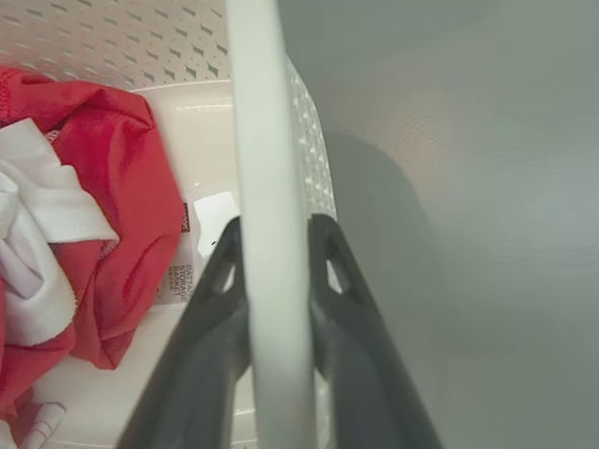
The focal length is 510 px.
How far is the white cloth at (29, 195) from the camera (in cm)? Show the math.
Physical size ≈ 8.1 cm
Opposite edges: (5, 127), (72, 318)
Size in the image = √((72 - 5)² + (318 - 127)²) = 202 px
Distance from the camera = focal length · physical size / size in the image = 510 · 8.1 / 202 = 20.5 cm
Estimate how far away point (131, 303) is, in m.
0.224
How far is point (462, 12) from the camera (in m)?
0.216
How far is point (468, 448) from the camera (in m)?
0.208
